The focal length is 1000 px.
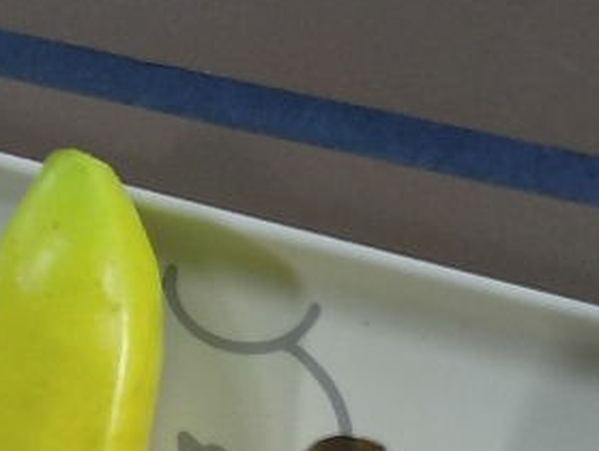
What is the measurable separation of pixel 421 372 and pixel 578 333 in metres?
0.03

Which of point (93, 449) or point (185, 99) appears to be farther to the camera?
point (185, 99)

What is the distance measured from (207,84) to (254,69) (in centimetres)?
1.0

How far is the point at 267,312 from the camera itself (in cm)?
19.2

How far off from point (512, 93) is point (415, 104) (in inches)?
0.74

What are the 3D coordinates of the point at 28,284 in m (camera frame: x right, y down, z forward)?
(-0.045, 0.010, 0.165)

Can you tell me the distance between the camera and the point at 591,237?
7.48 inches

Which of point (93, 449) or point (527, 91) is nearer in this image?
point (93, 449)

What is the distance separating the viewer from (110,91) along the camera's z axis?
0.20 metres

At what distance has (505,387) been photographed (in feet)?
0.61

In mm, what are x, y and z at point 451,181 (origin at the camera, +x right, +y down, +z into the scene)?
(30, -8, 195)

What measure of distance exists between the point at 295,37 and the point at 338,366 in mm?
66

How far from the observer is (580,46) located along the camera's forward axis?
0.645 feet

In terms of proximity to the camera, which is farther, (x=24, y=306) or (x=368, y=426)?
(x=368, y=426)

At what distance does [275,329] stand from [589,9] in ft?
0.29

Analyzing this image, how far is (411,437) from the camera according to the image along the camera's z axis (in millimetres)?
185

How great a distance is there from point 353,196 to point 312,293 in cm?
2.1

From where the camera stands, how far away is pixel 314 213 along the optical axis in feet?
0.65

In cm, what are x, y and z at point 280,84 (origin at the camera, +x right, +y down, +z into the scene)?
(-0.4, -2.8, 20.2)

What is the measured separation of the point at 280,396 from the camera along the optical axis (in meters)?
0.19

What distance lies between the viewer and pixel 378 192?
19.6 cm
